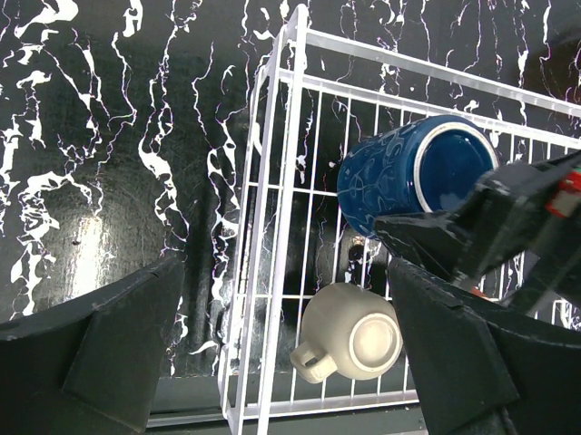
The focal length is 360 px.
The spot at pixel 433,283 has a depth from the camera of 11.3 cm.
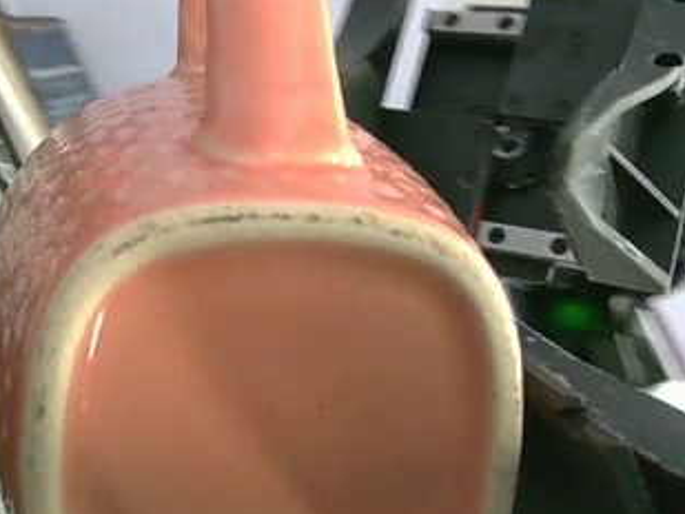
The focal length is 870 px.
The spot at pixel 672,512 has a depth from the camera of 8.3 cm.
